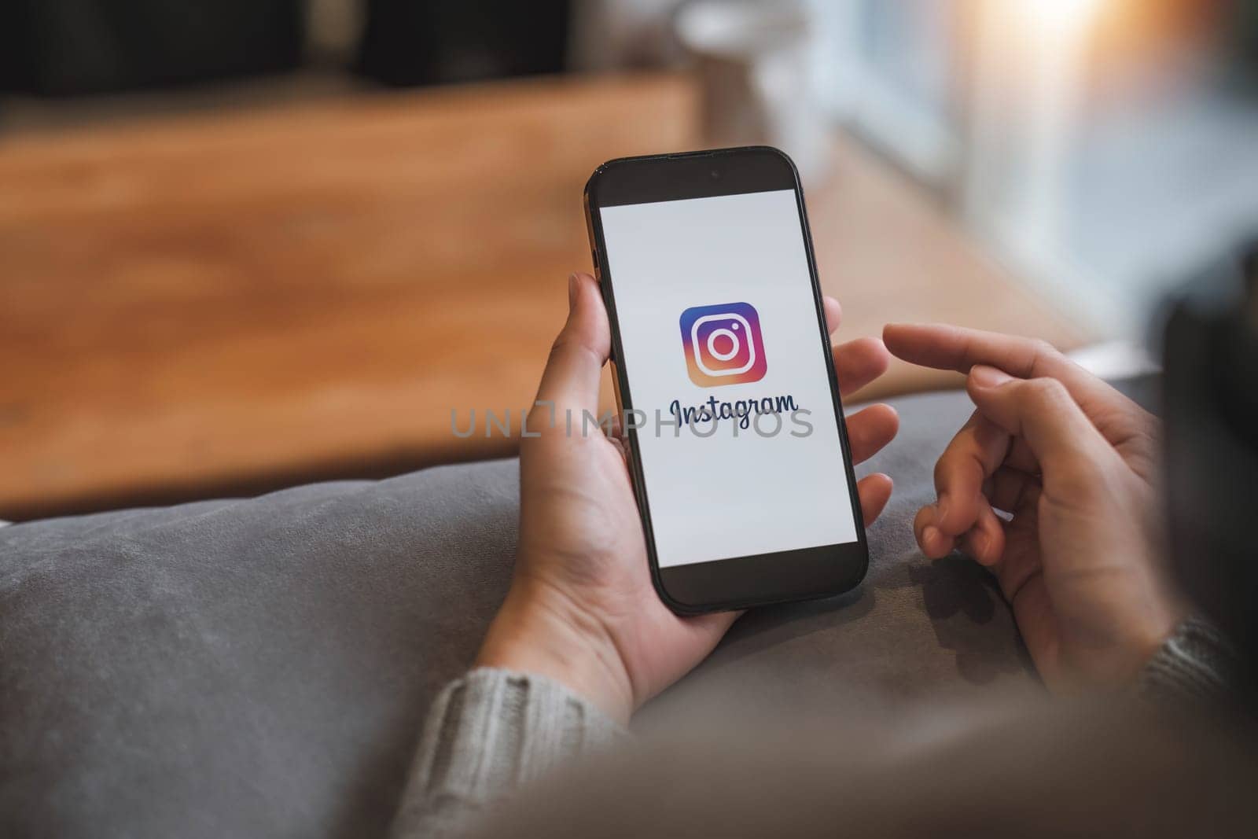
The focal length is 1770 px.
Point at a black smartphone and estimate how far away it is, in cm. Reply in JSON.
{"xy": [725, 377], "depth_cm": 54.9}
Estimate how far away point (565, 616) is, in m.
0.52
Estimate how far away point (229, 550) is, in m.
0.54
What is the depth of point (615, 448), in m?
0.55
